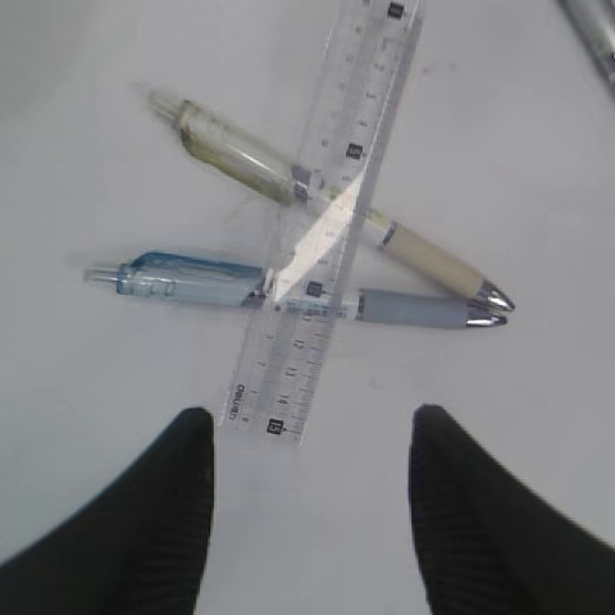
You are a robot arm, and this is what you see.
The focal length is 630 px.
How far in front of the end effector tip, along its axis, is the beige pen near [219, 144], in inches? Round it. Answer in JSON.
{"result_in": 5}
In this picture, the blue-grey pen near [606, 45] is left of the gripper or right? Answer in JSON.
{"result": "right"}
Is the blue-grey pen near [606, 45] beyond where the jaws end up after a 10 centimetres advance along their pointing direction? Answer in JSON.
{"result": true}
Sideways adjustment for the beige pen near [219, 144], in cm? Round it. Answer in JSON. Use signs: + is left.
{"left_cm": 3}
